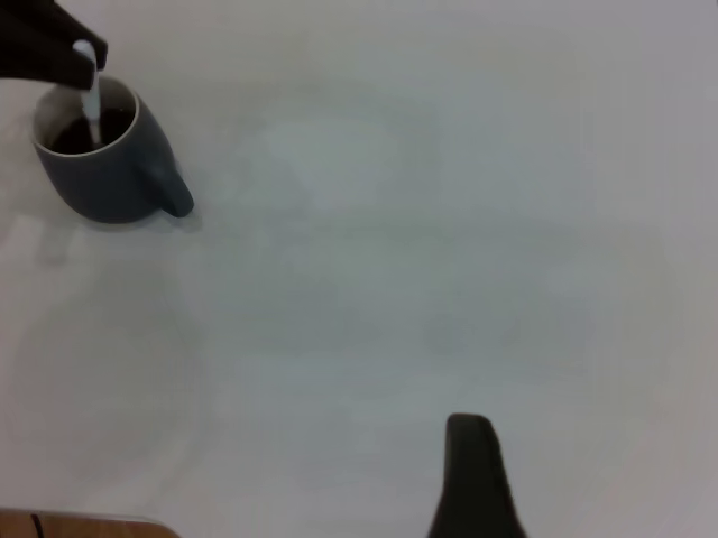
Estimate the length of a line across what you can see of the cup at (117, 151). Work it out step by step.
Actual span ≈ 9.0 cm
Endpoints: (51, 180), (163, 132)
Span in the image = √((163 - 51)² + (180 - 132)²) = 122 px
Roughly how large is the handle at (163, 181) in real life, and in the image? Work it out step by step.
Actual span ≈ 5.0 cm
Endpoints: (154, 162), (181, 217)
Span in the image = √((181 - 154)² + (217 - 162)²) = 61 px
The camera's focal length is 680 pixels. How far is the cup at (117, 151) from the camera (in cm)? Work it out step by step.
Depth = focal length × actual span / span in the image = 680 × 9.0 / 122 = 50.2 cm
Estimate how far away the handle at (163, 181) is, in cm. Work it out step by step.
Depth = focal length × actual span / span in the image = 680 × 5.0 / 61 = 55.7 cm
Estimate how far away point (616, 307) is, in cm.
51.4
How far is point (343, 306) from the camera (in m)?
0.517
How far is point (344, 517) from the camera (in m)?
0.443
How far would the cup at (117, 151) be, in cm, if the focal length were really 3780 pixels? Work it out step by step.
Depth = focal length × actual span / span in the image = 3780 × 9.0 / 122 = 278.9 cm
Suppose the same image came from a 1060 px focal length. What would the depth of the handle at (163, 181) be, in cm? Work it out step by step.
Depth = focal length × actual span / span in the image = 1060 × 5.0 / 61 = 86.9 cm
